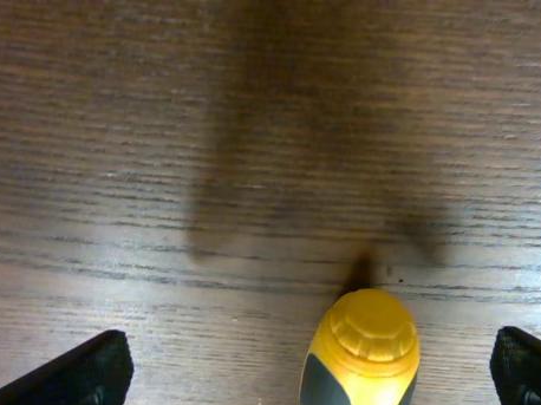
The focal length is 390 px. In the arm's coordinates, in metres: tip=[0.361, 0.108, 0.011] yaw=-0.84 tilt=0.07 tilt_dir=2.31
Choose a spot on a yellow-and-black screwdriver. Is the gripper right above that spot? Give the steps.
Yellow-and-black screwdriver: pixel (364, 352)
Going straight down, the gripper lands at: (311, 349)
Offset right in the image ≈ 0.013 m
Offset up in the image ≈ 0.006 m
Image right, in the arm's axes = (cos(yaw), sin(yaw)) = (cos(-0.84), sin(-0.84)) = (0.667, -0.745)
Image up, in the arm's axes = (-sin(yaw), cos(yaw)) = (0.745, 0.667)
Move = offset right × image right + offset up × image up = 0.013 × (0.667, -0.745) + 0.006 × (0.745, 0.667) = (0.013, -0.006) m
Goal = tip + move = (0.361, 0.108) + (0.013, -0.006) = (0.374, 0.102) m
Distance to move = √(0.013² + (-0.006)²) = 0.014 m
Lined up (within 0.02 m)? 0.014 < 0.02, so yes
